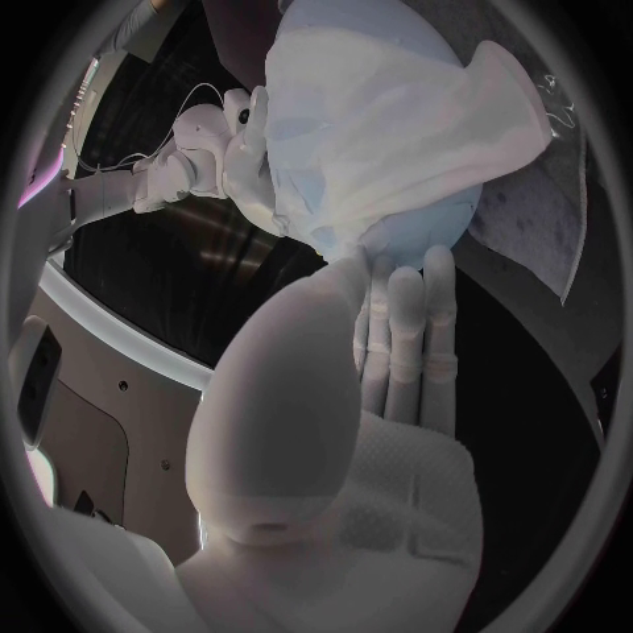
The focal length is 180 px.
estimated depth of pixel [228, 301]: 126.6 centimetres
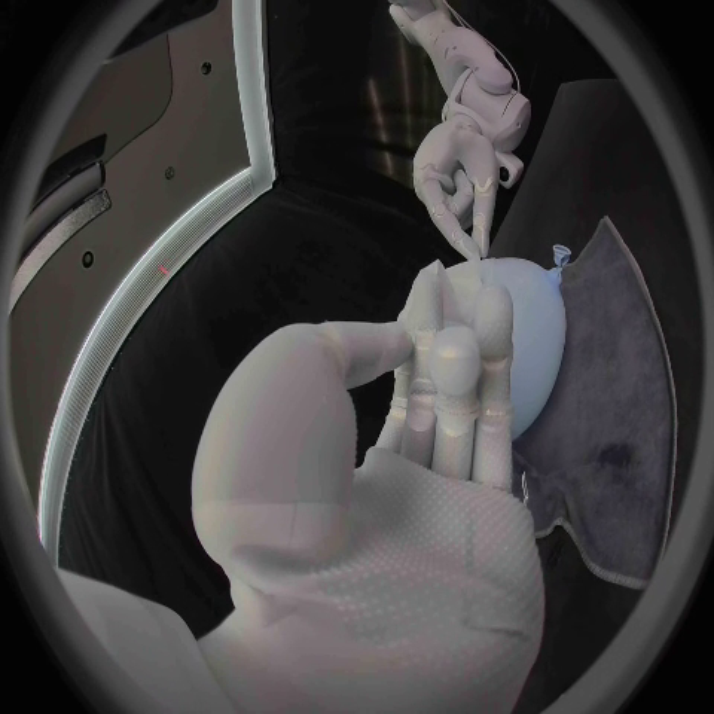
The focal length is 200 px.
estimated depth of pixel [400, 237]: 110.5 centimetres
